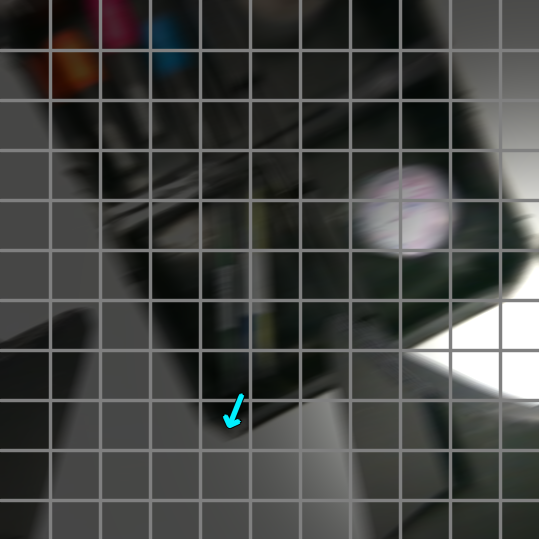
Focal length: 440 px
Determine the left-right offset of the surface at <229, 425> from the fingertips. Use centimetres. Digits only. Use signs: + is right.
+1.0
